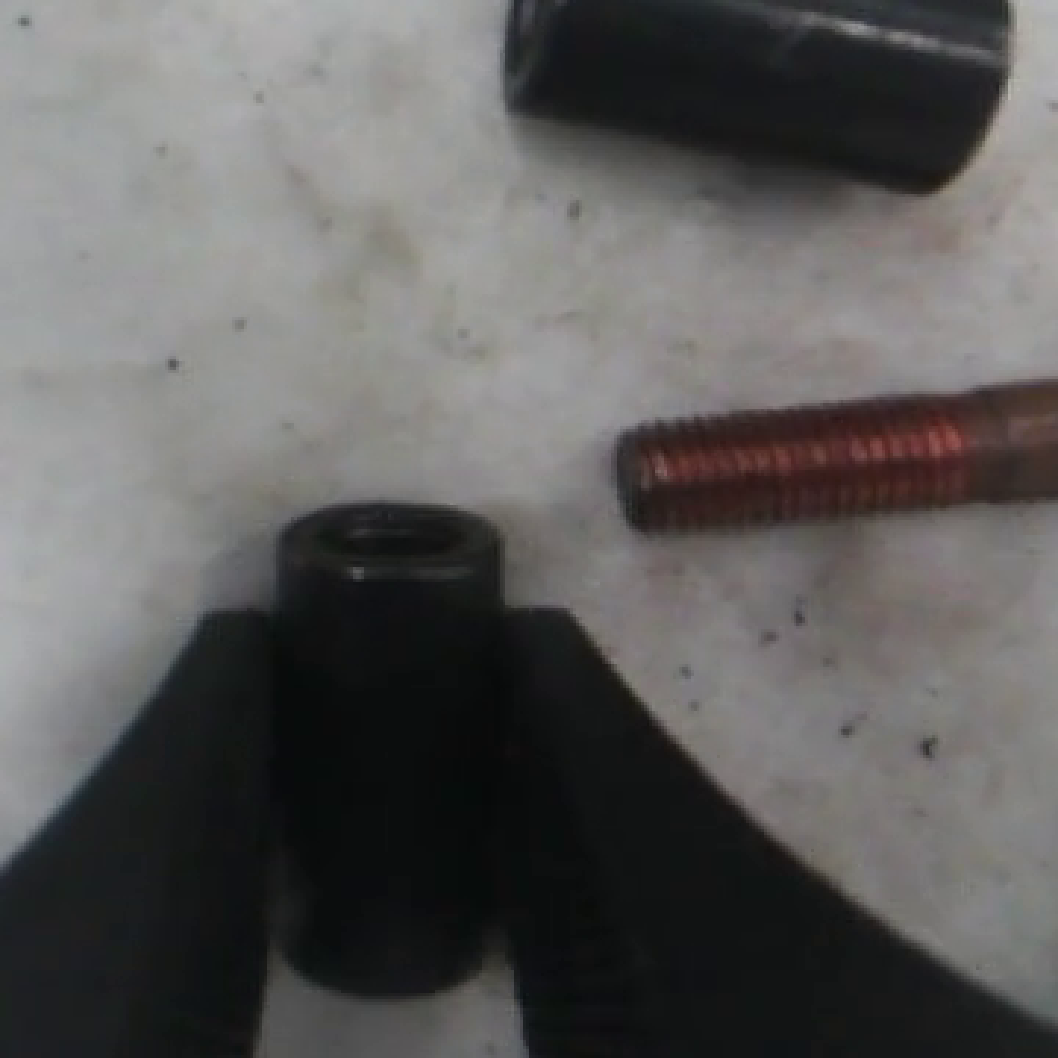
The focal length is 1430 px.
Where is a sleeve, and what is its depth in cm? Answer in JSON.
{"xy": [380, 677], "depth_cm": 10.6}
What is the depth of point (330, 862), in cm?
10.9
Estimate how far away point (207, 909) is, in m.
0.08
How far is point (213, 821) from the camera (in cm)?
8.4
